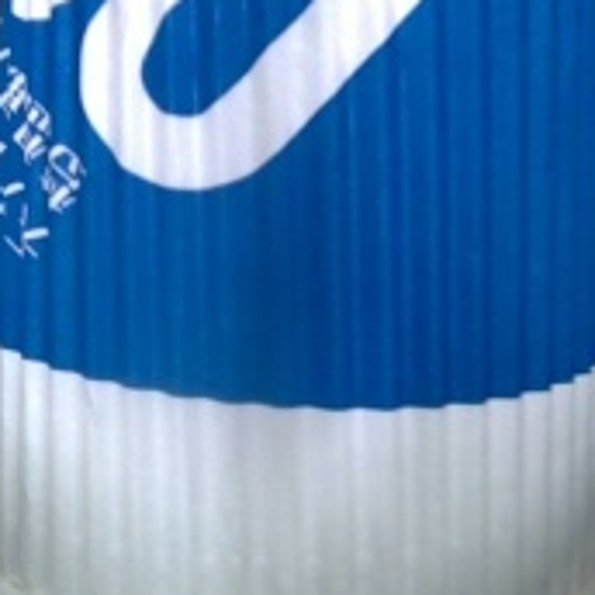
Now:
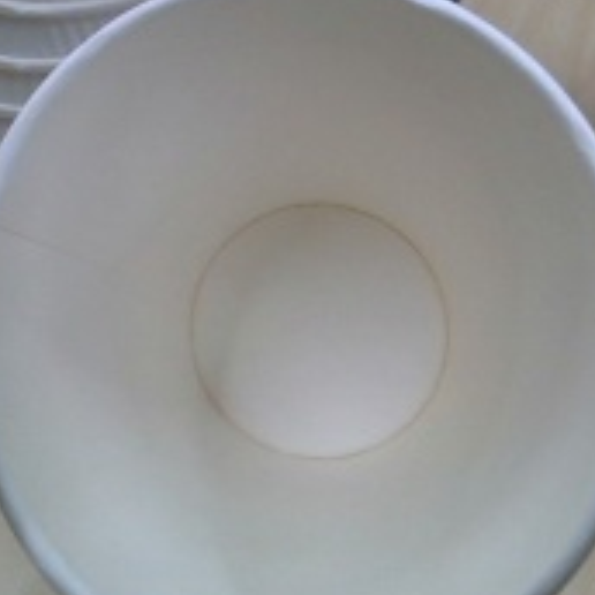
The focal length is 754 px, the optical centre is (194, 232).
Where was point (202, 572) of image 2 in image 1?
out of view
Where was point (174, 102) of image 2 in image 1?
out of view
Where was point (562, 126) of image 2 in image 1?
out of view
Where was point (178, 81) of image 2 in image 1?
out of view
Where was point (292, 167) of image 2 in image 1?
out of view
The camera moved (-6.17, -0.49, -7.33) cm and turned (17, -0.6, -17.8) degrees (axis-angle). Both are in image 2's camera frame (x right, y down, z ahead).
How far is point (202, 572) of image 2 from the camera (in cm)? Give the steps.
Match in image 1: out of view, so can't triangulate
Depth ≈ 8.8 cm
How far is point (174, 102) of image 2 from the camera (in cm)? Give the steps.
Match in image 1: out of view, so can't triangulate
Depth ≈ 9.7 cm
